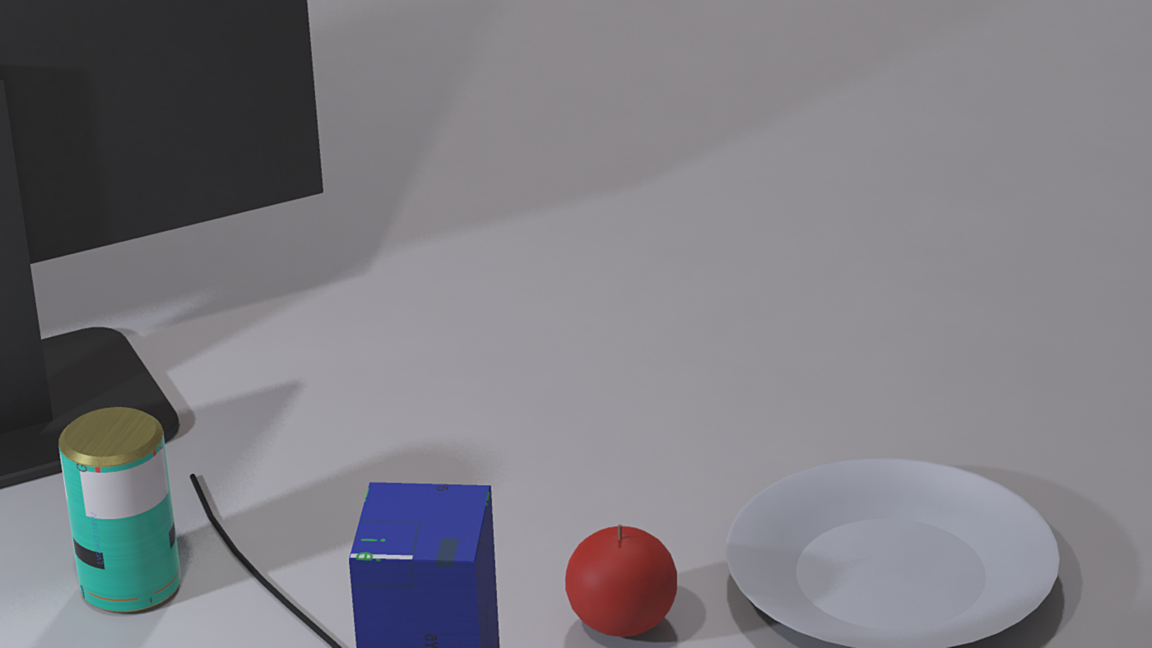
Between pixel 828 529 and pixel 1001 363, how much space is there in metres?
0.255

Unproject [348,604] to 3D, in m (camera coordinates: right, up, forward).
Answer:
(-0.148, -0.183, 1.860)

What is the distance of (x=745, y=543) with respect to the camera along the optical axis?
1.874 metres

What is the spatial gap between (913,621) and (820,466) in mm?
160

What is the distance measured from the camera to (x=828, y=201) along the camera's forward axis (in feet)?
7.576

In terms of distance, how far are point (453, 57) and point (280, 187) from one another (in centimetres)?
52.3

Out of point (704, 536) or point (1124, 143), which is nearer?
point (704, 536)

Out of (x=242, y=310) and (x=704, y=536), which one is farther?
(x=242, y=310)

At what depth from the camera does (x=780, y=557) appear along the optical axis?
1.878 meters

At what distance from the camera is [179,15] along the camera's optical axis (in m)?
1.969

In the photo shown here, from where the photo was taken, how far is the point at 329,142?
2.424 m

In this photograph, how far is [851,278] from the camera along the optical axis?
220.3cm

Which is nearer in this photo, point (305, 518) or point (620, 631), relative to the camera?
point (620, 631)

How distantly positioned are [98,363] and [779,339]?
1.653 ft

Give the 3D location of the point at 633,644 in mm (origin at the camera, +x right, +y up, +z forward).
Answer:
(36, -203, 1815)

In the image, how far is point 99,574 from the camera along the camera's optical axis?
1841mm

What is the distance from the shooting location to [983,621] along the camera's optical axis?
5.916 feet
